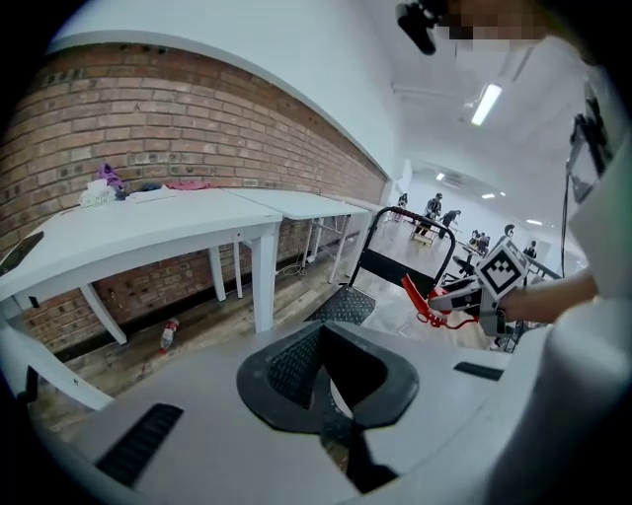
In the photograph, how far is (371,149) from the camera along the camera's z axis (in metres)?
1.745

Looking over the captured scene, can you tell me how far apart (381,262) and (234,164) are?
107.0 centimetres

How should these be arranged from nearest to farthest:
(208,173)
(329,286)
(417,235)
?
(208,173) → (329,286) → (417,235)

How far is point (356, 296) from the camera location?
1.041 m

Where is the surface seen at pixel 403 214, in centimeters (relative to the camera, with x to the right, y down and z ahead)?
(51.3, -21.9, 81.6)

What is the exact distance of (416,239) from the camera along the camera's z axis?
397.6cm

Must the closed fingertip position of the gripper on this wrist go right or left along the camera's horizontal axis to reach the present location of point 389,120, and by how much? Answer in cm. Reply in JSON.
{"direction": "right", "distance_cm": 116.6}

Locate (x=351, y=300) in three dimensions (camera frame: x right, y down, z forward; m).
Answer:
(0.225, 0.345, 0.988)

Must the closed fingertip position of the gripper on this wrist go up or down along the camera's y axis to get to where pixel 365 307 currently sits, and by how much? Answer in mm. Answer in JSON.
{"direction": "down", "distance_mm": 333}

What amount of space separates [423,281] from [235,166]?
50.95 inches

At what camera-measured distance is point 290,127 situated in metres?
0.876

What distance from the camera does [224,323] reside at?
0.792 meters

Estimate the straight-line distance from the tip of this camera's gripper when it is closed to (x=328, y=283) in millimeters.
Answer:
1312

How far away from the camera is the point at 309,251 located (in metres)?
1.754

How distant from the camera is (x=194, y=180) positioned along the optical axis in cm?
57.9

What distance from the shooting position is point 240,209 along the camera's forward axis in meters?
0.366

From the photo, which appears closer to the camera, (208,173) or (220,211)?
(220,211)

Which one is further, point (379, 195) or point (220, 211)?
point (379, 195)

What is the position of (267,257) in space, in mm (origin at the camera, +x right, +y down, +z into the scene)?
(-161, 23, 453)

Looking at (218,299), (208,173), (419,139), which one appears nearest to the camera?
(208,173)

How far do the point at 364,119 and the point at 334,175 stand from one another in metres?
0.762

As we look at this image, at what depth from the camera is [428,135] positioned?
256.4cm

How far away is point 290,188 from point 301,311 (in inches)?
37.74

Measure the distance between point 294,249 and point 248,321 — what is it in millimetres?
850

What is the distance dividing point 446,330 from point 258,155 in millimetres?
2068

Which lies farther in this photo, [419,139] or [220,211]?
[419,139]

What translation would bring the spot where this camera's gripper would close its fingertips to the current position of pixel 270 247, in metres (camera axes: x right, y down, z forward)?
(-0.158, -0.065, 0.337)
